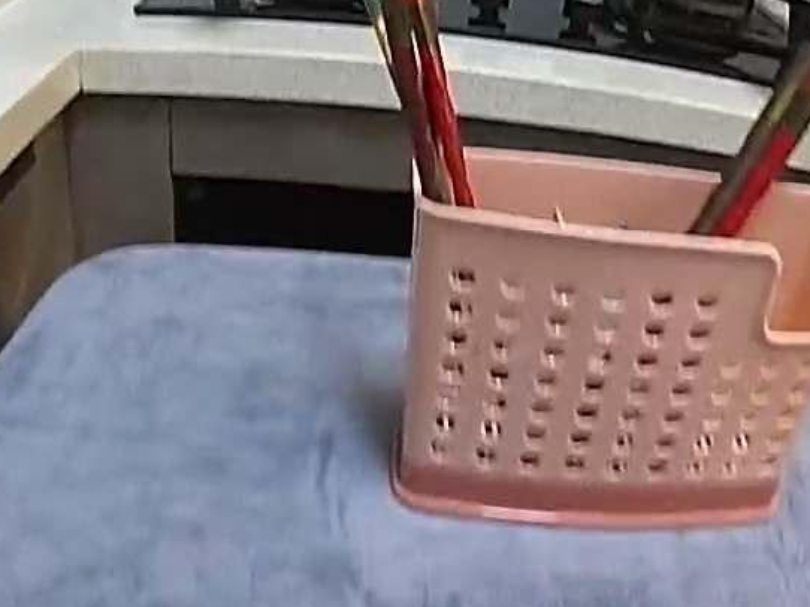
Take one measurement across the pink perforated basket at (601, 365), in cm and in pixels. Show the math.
Physical size ≈ 15.8 cm
Opposite edges: (609, 525), (641, 165)
Size in the image = √((641 − 609)² + (525 − 165)²) = 361 px
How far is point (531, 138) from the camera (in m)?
0.74
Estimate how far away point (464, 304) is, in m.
0.34
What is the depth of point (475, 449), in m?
0.38
